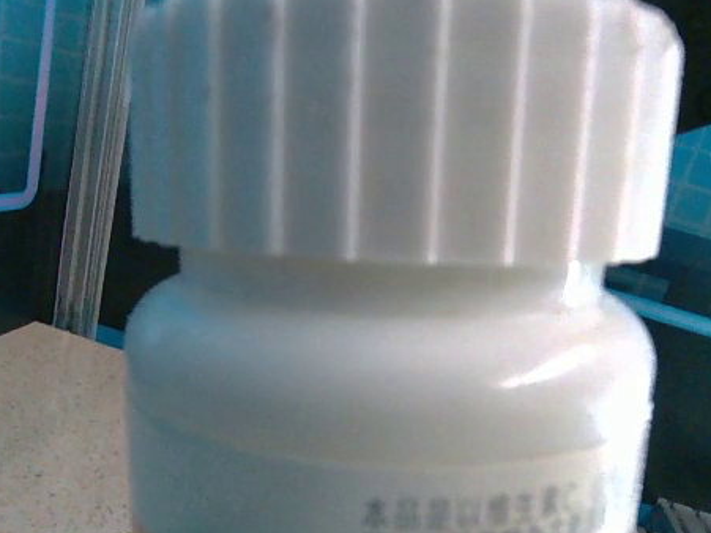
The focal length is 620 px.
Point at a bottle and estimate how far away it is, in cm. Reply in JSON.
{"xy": [391, 420], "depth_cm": 4.2}
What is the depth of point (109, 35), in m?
0.650
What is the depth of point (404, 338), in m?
0.044
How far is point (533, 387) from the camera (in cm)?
4.4
